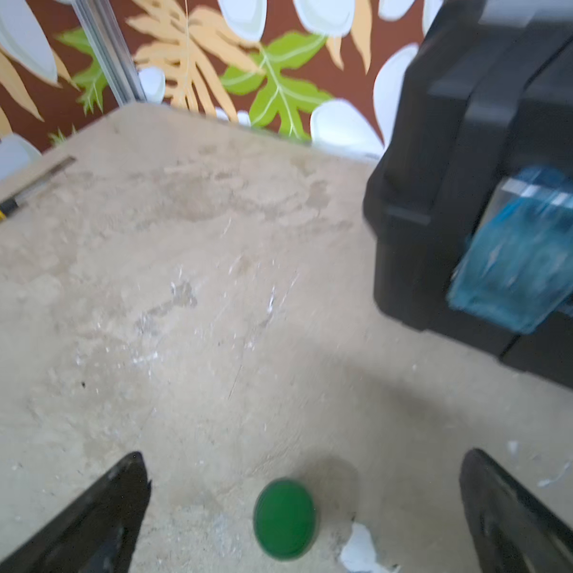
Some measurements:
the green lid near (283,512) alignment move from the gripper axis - 1 centimeter left, 8 centimeters down
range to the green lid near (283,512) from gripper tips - 9 centimeters
